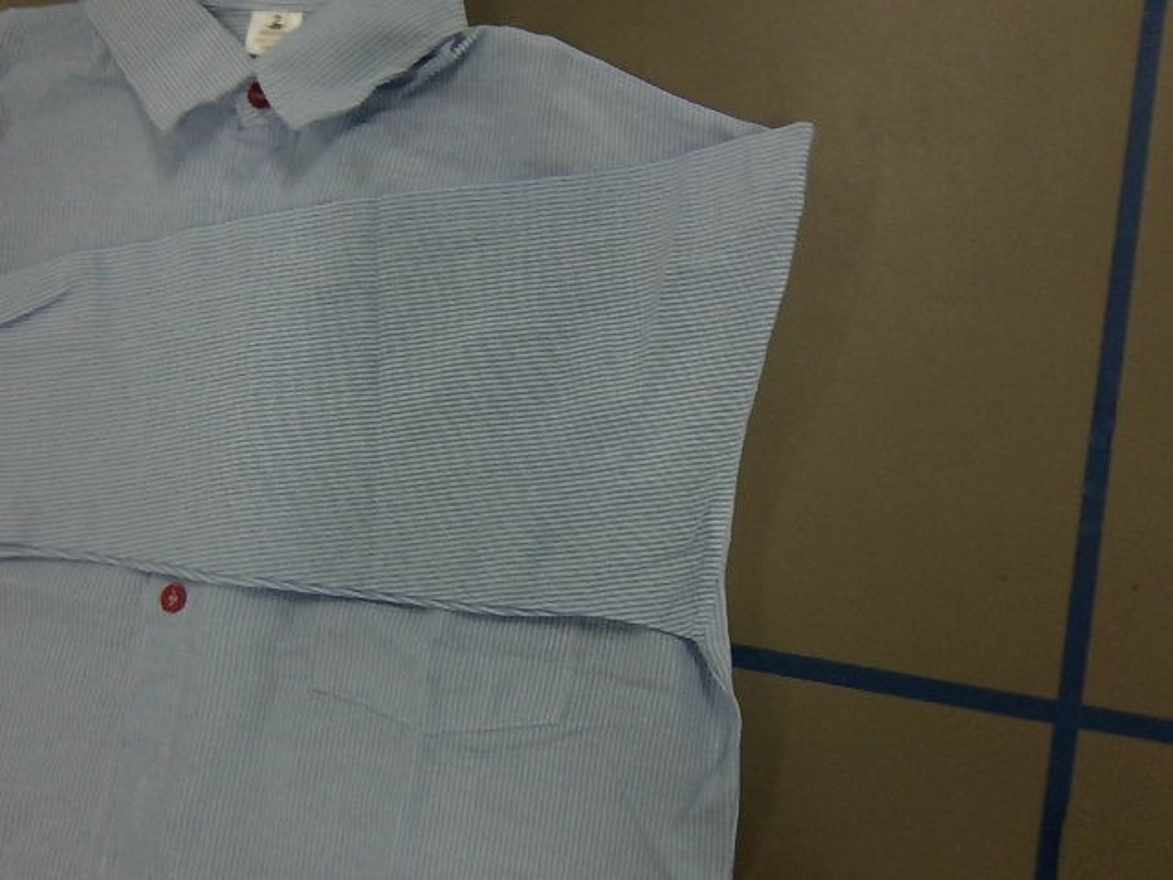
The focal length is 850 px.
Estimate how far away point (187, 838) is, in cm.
36.5
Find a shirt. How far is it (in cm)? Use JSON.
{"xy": [389, 303], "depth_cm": 38.7}
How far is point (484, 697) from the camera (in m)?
0.362
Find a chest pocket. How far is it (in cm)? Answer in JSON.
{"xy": [437, 670], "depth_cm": 36.1}
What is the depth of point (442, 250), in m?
0.387
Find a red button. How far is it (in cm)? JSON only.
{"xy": [173, 600], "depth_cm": 37.4}
